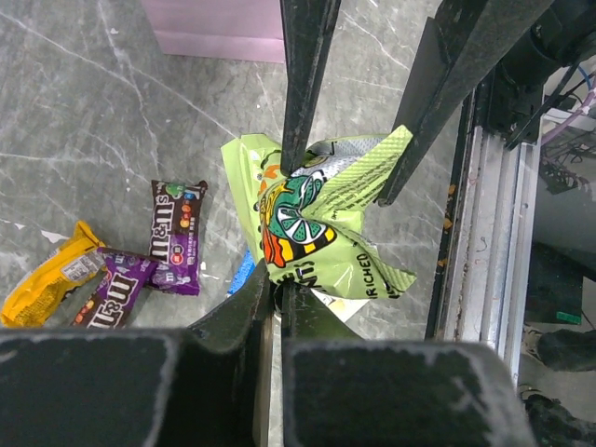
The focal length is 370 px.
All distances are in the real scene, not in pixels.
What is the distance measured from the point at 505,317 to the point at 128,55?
21.39 inches

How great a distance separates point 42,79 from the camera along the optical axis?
42.6cm

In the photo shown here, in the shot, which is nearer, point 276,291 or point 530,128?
point 276,291

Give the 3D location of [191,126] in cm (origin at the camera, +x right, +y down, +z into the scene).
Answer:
(-12.5, -11.8, 42.9)

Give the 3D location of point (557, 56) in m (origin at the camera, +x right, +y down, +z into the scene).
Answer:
(0.284, -0.185, 0.394)

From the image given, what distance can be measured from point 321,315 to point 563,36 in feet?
1.467

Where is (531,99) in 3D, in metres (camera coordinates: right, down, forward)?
(0.299, -0.162, 0.461)

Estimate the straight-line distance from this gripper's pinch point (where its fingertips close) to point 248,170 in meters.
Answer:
0.046

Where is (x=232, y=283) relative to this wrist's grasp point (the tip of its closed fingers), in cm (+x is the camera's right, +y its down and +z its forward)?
(-6.7, 4.0, 22.0)

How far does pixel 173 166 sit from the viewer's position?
416mm

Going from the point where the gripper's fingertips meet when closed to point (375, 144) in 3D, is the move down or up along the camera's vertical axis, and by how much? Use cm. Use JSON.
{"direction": "up", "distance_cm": 4.3}

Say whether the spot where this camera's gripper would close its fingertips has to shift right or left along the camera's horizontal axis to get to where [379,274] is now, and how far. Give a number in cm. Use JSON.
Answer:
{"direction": "right", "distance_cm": 2.3}

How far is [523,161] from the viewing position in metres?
0.458

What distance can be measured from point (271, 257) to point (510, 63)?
0.483 metres

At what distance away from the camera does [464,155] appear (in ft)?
1.495

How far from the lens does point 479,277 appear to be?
16.51 inches

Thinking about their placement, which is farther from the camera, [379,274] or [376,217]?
[376,217]

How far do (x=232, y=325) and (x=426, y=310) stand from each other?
36.8 centimetres

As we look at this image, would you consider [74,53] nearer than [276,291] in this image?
No

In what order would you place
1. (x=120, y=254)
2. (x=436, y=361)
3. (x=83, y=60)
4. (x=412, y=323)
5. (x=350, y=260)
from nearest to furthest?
(x=436, y=361), (x=350, y=260), (x=120, y=254), (x=412, y=323), (x=83, y=60)

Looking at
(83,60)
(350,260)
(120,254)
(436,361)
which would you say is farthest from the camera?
(83,60)

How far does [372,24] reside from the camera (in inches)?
19.10

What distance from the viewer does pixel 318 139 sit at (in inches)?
17.33

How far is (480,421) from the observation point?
0.029 m

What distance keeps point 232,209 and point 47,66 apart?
11.14 inches

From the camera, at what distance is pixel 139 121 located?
425 millimetres

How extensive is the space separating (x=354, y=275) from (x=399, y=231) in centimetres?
33.2
